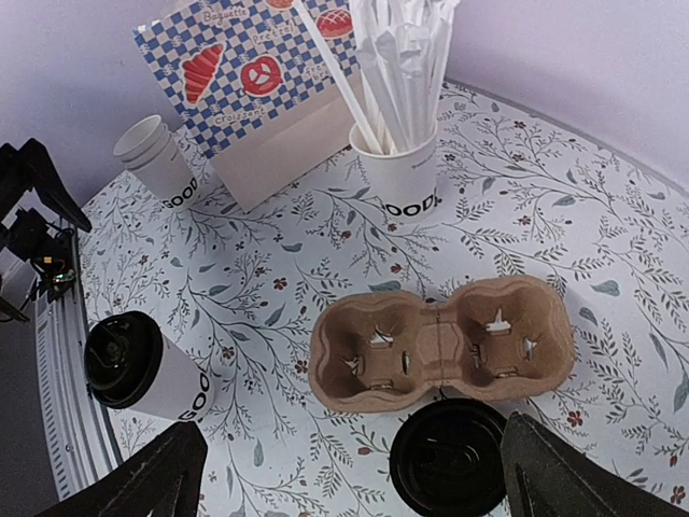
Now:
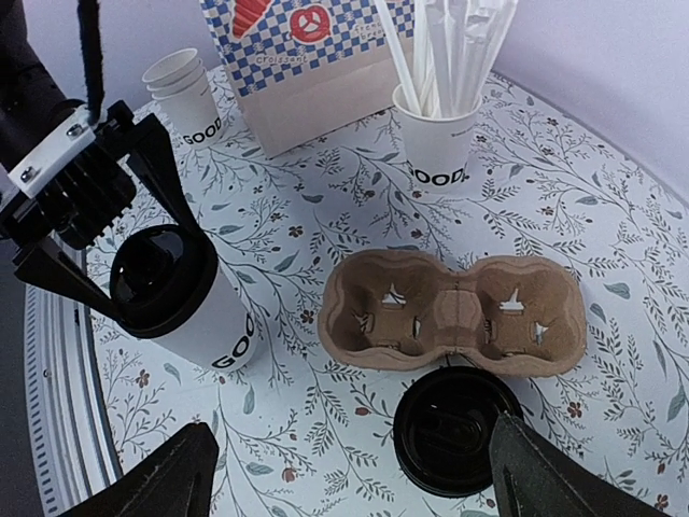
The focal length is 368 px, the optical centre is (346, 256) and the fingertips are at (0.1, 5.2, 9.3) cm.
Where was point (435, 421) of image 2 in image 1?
[431, 454]
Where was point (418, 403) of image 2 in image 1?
[413, 439]
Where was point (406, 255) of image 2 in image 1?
[383, 297]
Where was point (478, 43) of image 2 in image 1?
[416, 77]
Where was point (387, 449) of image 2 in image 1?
[391, 485]
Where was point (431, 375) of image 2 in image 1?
[422, 410]
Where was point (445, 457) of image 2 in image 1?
[445, 487]
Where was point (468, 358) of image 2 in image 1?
[456, 388]
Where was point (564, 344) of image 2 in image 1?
[553, 358]
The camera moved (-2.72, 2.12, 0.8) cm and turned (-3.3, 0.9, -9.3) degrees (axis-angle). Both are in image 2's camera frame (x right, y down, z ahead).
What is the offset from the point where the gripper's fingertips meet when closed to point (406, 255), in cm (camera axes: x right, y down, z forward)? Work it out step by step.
Match in image 1: (383, 297)
Lens distortion: small
With the camera's turn undone = (383, 297) rotated by (3.3, -0.9, 9.3) degrees = (372, 281)
Shift in x = 372 - 406 = -34 px
Pixels from centre = 372 - 346 = 26 px
Depth = (focal length × move right - pixels from centre × move ahead) / shift = (368 × (-2.72) - 26 × 0.8) / (-34) = (-1000.96 - 20.8) / (-34) = -1021.76 / (-34) = 30.1 cm
Right of the camera = (x - centre x) × depth / focal length = (406 - 346) × 30.1 / 368 = 4.9 cm
Down from the camera = (y - centre y) × depth / focal length = (255 - 256) × 30.1 / 368 = -0.1 cm
From the fingertips = (right, down, depth) - fingertips = (4.9, -0.1, 30.1) - (0.1, 5.2, 9.3) = (4.8, -5.3, 20.8) cm
Would closing now pinch that exact spot? no
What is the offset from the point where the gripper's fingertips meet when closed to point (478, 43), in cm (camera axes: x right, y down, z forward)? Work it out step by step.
Match in image 1: (416, 77)
Lens distortion: too large to triangulate
Depth ≈ 21.9 cm
Right of the camera ≈ 9.4 cm
Down from the camera ≈ -15.1 cm
From the fingertips = (right, down, depth) - fingertips = (9.4, -15.1, 21.9) - (0.1, 5.2, 9.3) = (9.3, -20.3, 12.6) cm
Would closing now pinch that exact spot? no
